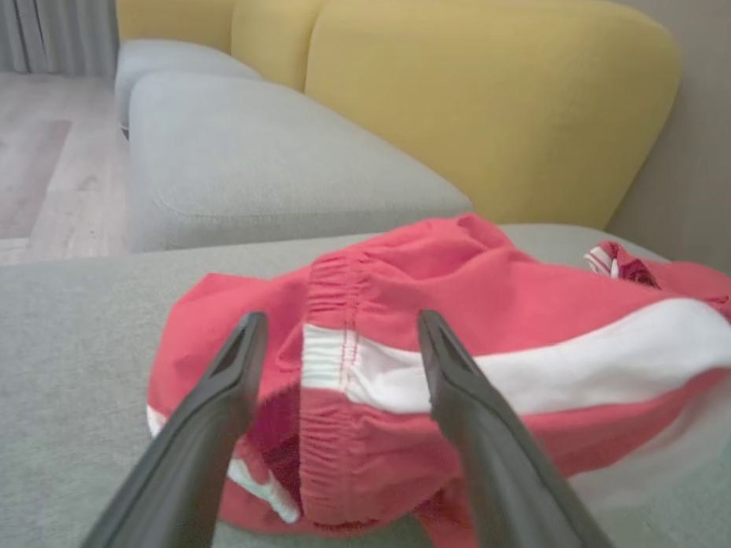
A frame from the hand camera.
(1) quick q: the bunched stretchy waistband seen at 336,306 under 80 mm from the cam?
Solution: Nope
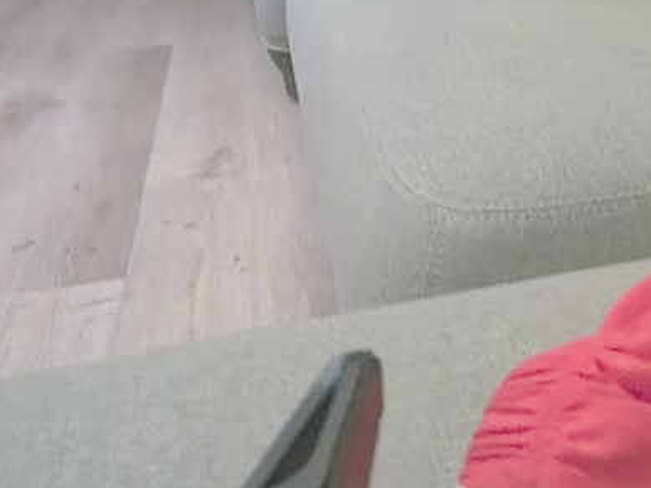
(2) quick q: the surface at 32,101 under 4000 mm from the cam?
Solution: Yep
